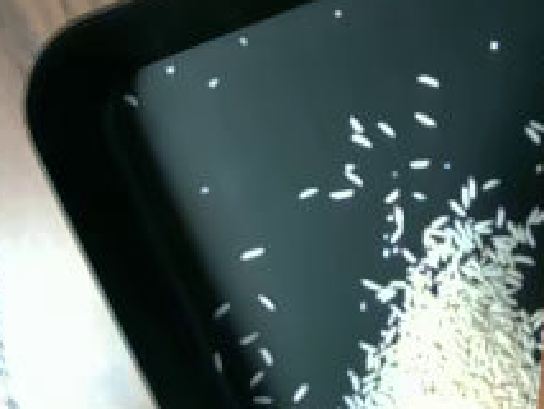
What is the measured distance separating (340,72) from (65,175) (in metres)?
0.085

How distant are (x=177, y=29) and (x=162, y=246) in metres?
0.066

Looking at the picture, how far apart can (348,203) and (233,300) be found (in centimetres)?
4.7

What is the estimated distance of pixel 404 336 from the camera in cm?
26.4

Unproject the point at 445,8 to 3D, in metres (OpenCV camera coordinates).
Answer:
(0.054, -0.061, 0.257)

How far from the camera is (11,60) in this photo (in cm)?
27.3

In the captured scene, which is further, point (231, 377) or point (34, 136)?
point (231, 377)

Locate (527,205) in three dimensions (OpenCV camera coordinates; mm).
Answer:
(82, 0, 258)

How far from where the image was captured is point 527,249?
259 mm

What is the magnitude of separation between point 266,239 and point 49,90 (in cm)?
7.5

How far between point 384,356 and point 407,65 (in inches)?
3.66

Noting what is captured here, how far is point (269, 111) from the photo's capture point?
0.264 m

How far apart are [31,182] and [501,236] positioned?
0.146 m

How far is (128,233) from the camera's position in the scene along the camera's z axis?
26.3 cm

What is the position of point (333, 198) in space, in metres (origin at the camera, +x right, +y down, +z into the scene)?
(0.020, -0.002, 0.264)

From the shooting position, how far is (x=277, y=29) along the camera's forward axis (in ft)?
0.862

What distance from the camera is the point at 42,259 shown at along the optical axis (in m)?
0.277

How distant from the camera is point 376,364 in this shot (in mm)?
266

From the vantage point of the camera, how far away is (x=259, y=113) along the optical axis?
0.265m
